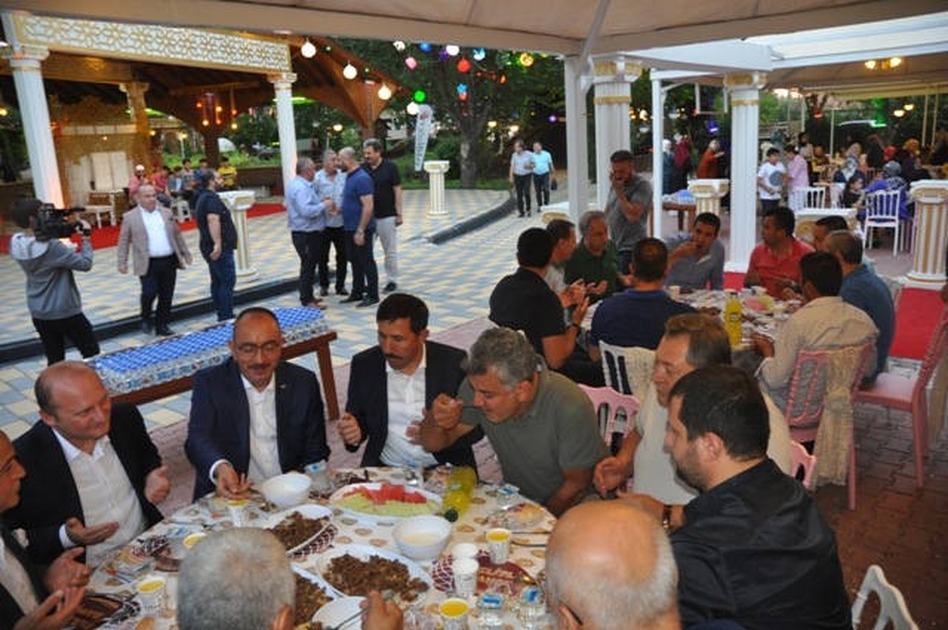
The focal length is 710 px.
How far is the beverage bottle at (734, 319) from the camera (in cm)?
336.0
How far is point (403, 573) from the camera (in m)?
1.765
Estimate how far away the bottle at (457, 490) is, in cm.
217.8
